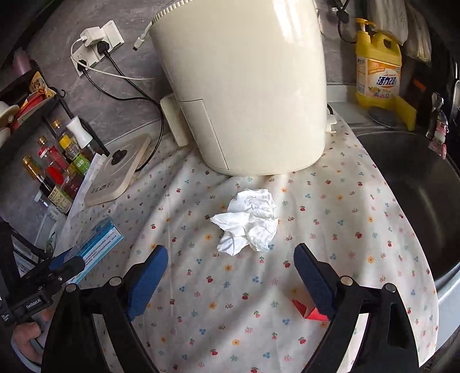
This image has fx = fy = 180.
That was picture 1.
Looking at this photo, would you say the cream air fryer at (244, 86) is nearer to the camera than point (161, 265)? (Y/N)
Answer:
N
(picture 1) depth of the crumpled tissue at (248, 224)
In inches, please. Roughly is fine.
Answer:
7 inches
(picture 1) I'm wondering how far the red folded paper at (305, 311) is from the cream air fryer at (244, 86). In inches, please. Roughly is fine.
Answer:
9 inches
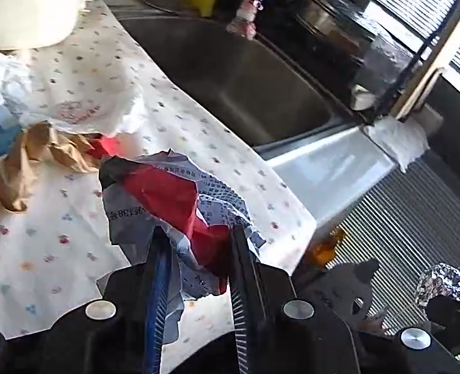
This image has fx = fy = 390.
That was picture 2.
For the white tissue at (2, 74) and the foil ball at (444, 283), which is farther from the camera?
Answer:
the white tissue
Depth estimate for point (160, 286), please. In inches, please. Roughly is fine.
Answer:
4 inches
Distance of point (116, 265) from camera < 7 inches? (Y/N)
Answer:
N
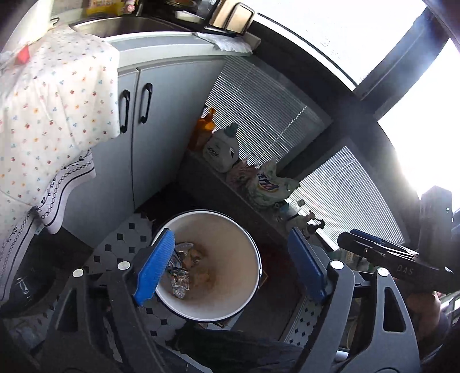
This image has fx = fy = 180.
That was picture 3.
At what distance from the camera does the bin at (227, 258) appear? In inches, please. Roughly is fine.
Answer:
19 inches
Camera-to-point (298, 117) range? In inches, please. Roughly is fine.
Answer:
25 inches
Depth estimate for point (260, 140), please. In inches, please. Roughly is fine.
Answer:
31 inches
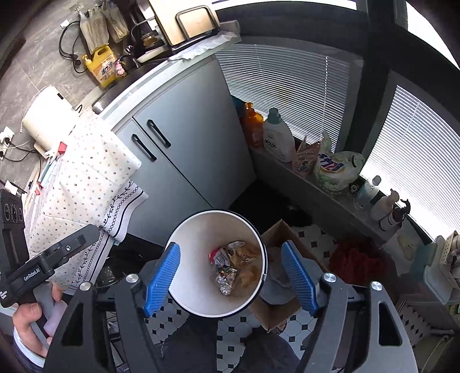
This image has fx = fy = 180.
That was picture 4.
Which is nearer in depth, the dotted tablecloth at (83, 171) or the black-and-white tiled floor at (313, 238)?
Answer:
the dotted tablecloth
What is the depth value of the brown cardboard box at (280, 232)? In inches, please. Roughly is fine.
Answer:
26 inches
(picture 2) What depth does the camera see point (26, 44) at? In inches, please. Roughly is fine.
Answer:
15 inches
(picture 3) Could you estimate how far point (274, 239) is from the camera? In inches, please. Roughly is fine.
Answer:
36 inches
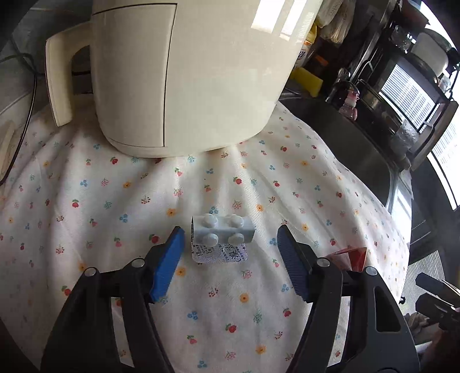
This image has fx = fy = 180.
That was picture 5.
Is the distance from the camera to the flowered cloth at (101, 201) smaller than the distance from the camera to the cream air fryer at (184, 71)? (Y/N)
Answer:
N
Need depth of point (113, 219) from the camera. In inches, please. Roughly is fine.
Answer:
4 inches
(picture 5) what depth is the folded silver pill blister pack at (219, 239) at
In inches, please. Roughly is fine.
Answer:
4 inches
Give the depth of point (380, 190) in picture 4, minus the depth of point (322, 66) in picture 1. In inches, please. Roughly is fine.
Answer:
13 inches
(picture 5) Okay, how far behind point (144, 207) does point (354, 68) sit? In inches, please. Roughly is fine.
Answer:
10 inches
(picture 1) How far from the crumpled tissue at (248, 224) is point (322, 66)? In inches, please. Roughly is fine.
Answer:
8 inches
